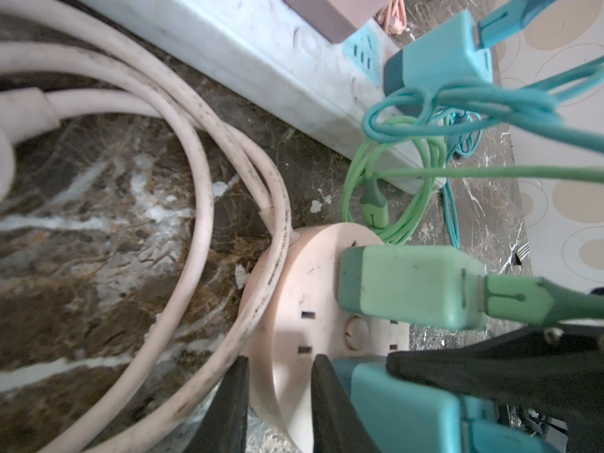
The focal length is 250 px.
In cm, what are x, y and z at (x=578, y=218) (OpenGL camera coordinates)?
(55.6, 1.6, -56.9)

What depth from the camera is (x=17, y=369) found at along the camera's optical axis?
0.065 m

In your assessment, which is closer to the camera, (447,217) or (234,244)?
(234,244)

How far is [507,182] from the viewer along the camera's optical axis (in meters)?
0.502

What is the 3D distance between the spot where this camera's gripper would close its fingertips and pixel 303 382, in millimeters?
14

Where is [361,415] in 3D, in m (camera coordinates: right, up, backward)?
(0.020, -0.061, -0.090)

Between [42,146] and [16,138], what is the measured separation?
1.3 centimetres

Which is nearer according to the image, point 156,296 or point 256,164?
point 156,296

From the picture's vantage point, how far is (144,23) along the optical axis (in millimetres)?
88

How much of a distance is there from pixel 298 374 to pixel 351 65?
146 millimetres

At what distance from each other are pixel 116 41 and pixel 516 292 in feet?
0.513

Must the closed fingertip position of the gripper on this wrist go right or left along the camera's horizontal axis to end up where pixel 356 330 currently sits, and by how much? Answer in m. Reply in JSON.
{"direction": "right", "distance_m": 0.035}

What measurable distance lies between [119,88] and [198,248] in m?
0.060

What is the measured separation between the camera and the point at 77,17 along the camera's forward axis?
6.9 centimetres

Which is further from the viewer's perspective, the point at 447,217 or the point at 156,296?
the point at 447,217

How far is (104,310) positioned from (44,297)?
1.7 cm

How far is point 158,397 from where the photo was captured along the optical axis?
8.9 cm

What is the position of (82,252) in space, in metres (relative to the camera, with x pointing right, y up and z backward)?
(-0.073, -0.008, -0.078)

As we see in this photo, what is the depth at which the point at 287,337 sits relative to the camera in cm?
9.7

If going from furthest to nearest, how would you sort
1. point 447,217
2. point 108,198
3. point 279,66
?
1. point 447,217
2. point 279,66
3. point 108,198

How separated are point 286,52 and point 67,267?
0.114 metres

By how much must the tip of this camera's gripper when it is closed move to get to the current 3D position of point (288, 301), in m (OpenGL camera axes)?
(0.004, 0.023, -0.006)

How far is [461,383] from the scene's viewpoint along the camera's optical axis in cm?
8.0

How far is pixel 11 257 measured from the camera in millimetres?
66

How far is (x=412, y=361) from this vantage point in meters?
0.088

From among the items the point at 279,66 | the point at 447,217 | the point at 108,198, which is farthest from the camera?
the point at 447,217

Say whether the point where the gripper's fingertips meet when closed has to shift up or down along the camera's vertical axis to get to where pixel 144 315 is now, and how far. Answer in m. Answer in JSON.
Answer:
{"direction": "up", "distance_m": 0.020}
